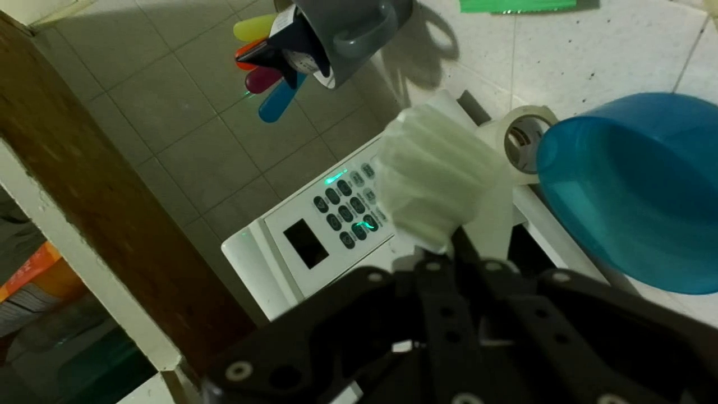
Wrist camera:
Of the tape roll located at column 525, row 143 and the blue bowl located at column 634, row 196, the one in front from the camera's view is the blue bowl.
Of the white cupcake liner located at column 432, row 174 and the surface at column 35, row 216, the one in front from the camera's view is the white cupcake liner located at column 432, row 174.
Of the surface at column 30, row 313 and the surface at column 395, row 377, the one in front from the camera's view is the surface at column 395, row 377.
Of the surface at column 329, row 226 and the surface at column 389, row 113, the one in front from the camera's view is the surface at column 329, row 226.
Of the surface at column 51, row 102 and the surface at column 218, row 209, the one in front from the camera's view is the surface at column 51, row 102.
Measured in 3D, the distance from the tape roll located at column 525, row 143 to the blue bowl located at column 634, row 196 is eight centimetres.
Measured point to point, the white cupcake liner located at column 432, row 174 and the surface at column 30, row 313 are forty-two centimetres apart.
